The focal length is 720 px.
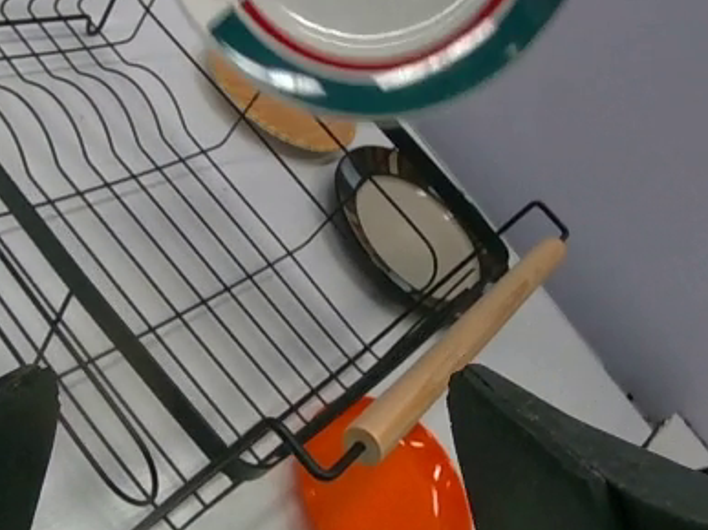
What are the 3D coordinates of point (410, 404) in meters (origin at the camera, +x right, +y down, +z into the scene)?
(0.023, 0.057, 0.294)

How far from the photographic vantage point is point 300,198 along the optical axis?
2.220 feet

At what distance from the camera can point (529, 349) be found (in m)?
0.758

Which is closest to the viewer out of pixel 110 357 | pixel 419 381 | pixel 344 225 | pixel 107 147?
pixel 419 381

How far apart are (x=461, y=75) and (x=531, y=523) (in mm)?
251

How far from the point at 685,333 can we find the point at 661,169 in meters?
0.187

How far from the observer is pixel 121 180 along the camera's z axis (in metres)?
0.552

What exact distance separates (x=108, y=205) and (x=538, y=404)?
46.9cm

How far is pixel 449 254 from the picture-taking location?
2.491 ft

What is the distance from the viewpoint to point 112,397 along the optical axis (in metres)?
0.434

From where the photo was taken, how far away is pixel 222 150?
653mm

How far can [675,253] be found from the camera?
831mm

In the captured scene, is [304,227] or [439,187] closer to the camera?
[439,187]

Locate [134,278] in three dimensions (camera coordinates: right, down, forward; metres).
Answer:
(-0.157, 0.010, 0.500)

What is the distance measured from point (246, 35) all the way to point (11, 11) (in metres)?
0.412

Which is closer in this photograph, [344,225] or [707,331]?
[344,225]

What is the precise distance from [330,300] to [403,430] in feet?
1.083

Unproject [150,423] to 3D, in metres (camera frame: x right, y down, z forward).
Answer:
(-0.129, 0.100, 0.440)

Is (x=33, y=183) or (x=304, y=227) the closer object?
(x=33, y=183)

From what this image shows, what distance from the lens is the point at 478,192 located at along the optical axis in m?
0.950

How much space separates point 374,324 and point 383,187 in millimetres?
183

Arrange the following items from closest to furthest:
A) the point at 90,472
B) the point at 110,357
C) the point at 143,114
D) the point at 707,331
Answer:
the point at 90,472 < the point at 110,357 < the point at 143,114 < the point at 707,331

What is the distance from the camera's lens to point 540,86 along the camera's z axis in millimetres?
878
